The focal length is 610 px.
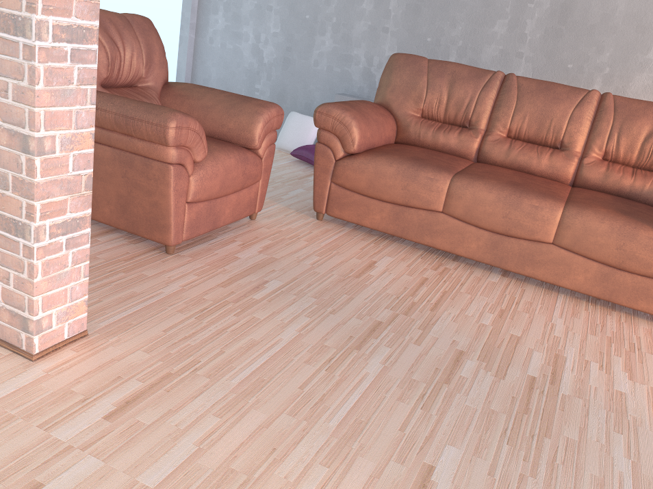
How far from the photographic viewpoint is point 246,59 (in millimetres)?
5323

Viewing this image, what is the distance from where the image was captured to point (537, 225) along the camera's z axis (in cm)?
292

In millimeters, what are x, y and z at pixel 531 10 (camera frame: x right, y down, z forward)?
(1453, -1658, 4286)

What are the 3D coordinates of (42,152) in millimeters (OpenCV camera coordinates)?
(-733, -236, 1576)

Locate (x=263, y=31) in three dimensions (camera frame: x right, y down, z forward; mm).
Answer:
(-533, -1819, 5187)

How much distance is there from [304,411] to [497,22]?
362cm

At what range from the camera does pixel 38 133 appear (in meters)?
1.55

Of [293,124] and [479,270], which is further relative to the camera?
[293,124]

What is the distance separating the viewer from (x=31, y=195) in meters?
1.60

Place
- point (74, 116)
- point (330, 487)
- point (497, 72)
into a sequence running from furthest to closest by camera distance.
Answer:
point (497, 72), point (74, 116), point (330, 487)

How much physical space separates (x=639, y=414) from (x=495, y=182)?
53.4 inches

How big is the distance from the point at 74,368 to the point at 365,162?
1.91m

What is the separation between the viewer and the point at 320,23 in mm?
4963

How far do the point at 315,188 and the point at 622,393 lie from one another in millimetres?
1864

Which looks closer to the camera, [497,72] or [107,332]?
[107,332]

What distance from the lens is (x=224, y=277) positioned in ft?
8.28

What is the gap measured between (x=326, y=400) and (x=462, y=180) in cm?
163

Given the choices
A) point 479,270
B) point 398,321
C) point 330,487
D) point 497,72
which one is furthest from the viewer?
point 497,72

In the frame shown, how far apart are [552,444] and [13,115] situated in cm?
176

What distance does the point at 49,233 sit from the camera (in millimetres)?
1678

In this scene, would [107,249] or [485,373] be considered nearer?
[485,373]

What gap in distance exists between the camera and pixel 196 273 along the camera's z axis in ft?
8.24

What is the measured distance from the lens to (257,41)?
17.2 ft
